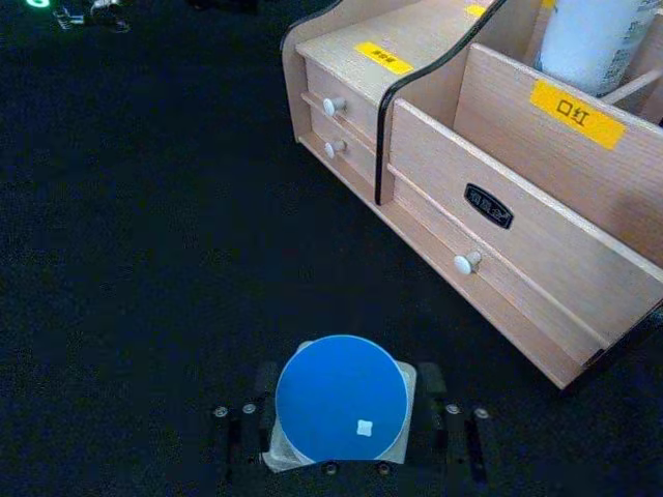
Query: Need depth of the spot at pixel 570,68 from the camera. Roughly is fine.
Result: Approx. 21 centimeters.
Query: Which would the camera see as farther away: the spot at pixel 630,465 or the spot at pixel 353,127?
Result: The spot at pixel 353,127.
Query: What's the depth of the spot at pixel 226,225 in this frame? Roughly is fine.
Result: Approx. 30 centimeters.
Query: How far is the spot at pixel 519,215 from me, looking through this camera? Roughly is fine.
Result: Approx. 19 centimeters.
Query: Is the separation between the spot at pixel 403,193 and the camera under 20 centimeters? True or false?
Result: False.
